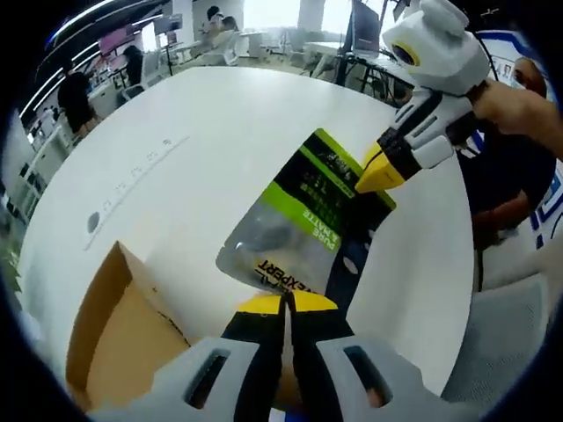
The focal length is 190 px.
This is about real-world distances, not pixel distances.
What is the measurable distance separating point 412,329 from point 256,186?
263mm

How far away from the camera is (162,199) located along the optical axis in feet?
0.712

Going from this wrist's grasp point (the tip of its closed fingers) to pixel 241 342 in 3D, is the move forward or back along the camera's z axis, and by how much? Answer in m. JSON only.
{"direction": "back", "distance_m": 0.070}

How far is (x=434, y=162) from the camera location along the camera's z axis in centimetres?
10.2

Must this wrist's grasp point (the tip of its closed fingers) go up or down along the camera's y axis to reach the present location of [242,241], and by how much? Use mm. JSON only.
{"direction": "up", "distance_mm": 30}

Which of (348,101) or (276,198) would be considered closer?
(276,198)

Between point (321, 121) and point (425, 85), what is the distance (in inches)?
9.66

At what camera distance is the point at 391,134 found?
0.142 m

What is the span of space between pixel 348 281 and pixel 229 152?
244mm

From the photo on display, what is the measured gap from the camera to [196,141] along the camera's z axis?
28.6 cm

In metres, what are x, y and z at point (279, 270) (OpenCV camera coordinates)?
(-0.006, 0.042, 0.124)

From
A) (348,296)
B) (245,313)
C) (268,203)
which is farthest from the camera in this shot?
(348,296)

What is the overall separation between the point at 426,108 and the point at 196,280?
27.8 cm

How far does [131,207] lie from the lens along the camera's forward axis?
206 millimetres

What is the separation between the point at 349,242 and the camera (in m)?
0.166

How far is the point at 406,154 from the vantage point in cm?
11.6

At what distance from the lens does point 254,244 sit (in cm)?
12.1

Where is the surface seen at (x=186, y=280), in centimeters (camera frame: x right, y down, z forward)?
(-10.8, 7.5, 16.5)

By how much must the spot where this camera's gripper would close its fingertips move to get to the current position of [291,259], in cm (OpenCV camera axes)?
(0.5, -1.4, 0.7)

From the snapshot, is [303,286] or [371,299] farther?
[371,299]

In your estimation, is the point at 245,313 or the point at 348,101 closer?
the point at 245,313

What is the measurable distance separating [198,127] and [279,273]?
0.329 meters

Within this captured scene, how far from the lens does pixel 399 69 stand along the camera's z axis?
18.44 inches

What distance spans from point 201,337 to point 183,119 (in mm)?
411

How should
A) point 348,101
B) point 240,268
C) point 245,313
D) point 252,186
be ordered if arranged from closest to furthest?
point 245,313, point 240,268, point 252,186, point 348,101

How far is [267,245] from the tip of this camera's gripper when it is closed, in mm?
28

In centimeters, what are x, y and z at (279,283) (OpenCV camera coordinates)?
(-0.6, 5.2, 12.2)
